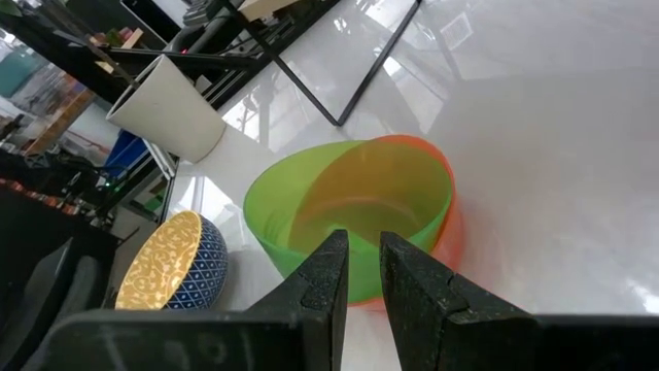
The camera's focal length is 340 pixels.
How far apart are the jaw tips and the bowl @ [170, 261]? approx 329 millimetres
